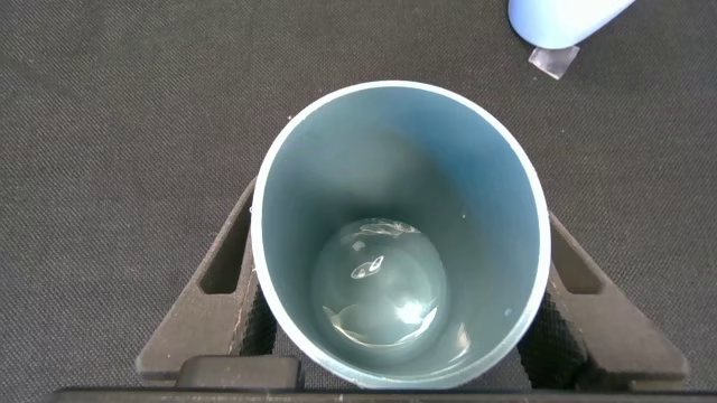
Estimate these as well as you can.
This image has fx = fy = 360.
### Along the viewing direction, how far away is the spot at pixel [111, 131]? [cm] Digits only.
21

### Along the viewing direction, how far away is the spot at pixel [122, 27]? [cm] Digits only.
23

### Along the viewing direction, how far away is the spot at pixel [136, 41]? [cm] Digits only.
23

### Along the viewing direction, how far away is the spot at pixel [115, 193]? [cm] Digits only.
20

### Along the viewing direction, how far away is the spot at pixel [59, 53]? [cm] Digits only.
23

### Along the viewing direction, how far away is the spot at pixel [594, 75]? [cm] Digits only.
22

